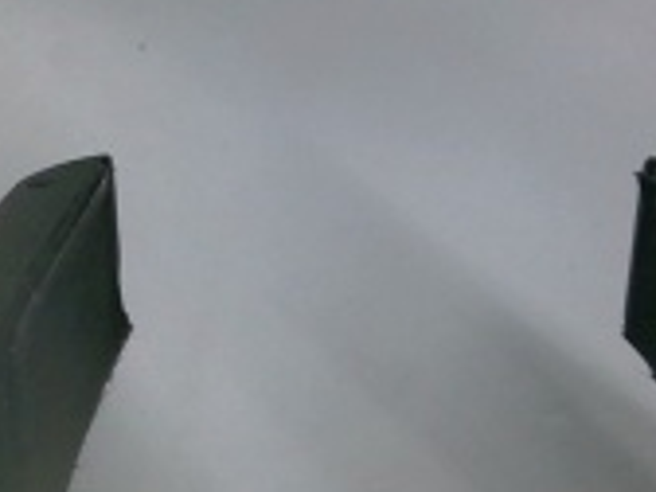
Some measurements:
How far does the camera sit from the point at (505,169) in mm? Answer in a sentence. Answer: From the viewpoint of this photo, the point at (505,169) is 154 mm away.
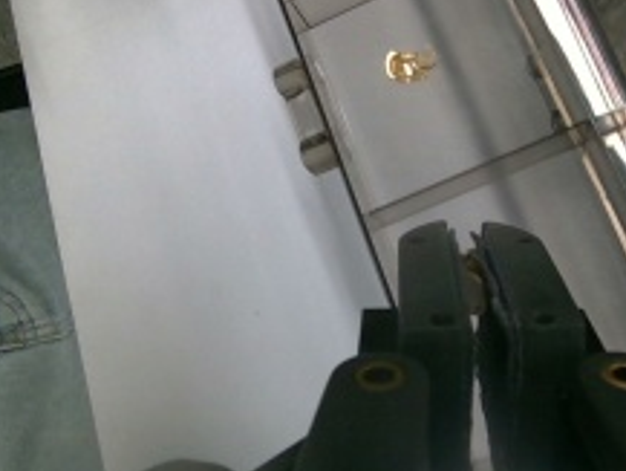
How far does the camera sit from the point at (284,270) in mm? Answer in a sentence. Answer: From the viewpoint of this photo, the point at (284,270) is 263 mm away.
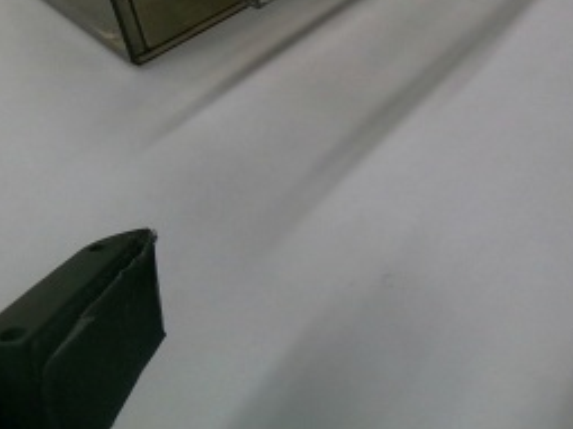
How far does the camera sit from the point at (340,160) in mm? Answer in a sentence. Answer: From the viewpoint of this photo, the point at (340,160) is 195 mm away.
